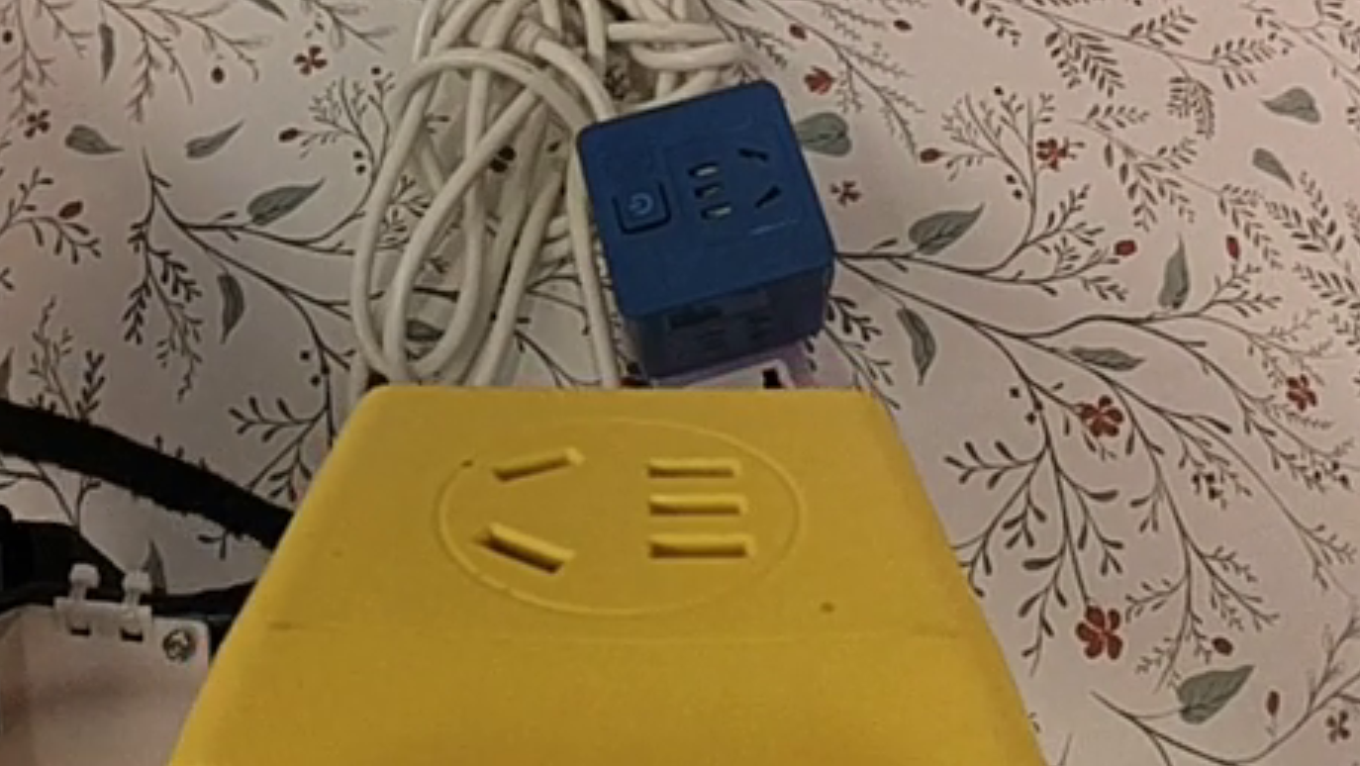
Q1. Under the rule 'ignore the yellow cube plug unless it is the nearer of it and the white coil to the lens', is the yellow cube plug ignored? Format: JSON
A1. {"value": "no"}

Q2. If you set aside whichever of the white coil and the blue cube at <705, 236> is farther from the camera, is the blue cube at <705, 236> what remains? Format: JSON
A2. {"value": "yes"}

